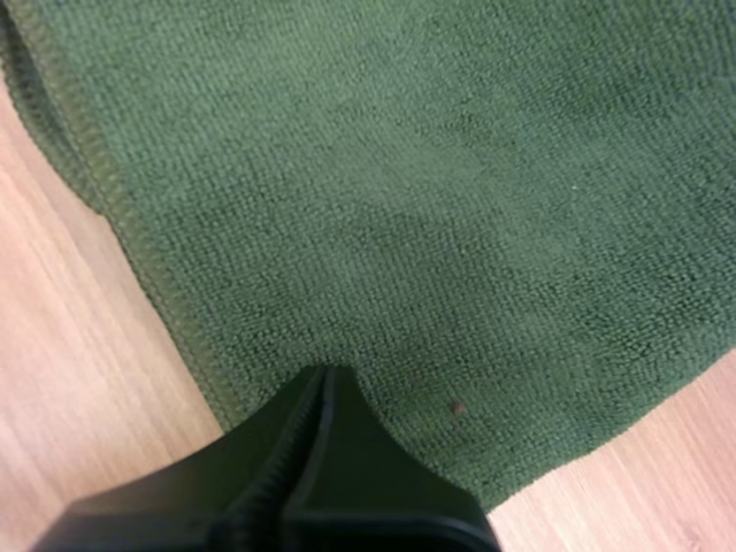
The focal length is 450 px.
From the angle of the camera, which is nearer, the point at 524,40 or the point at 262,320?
the point at 262,320

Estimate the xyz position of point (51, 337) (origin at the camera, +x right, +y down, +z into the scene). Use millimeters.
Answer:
(-81, 16, 111)

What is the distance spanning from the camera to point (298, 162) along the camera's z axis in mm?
126

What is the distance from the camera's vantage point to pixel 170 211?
116mm

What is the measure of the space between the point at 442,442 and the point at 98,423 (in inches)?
3.52

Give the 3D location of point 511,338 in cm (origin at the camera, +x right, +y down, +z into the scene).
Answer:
(4.0, 1.9, 13.2)

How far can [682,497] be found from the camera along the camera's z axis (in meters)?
0.15

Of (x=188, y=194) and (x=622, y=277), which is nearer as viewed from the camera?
(x=188, y=194)

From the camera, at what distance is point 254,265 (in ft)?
0.39

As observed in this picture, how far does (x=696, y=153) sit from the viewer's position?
0.15m

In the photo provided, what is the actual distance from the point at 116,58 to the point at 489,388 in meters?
0.14

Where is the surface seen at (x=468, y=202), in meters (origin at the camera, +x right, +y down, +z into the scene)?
(0.028, -0.021, 0.135)

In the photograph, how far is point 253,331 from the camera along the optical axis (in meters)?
0.12

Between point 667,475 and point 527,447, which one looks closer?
point 527,447

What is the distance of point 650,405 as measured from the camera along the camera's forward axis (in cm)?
13.5

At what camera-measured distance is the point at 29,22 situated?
0.11 m

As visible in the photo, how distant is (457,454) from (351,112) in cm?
10.4

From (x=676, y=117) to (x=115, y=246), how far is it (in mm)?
182

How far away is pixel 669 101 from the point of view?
0.15m

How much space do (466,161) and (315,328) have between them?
0.228 ft

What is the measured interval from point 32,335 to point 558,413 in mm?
143
